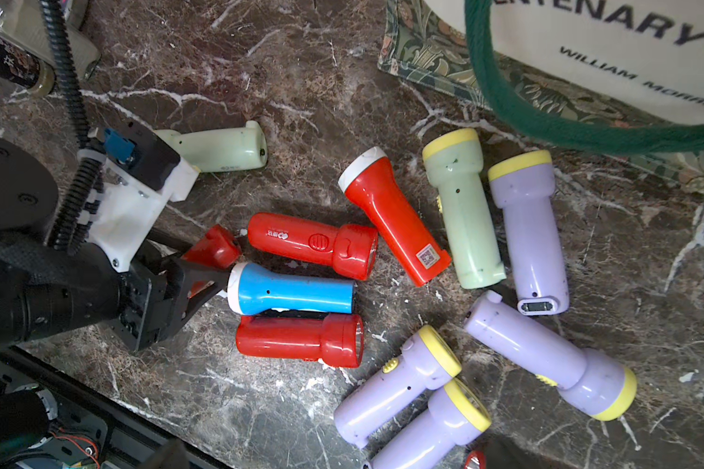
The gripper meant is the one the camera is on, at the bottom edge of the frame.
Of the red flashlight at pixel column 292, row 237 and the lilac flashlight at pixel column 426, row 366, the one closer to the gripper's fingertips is the lilac flashlight.
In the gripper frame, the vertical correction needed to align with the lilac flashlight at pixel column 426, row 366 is 8.7 cm down.
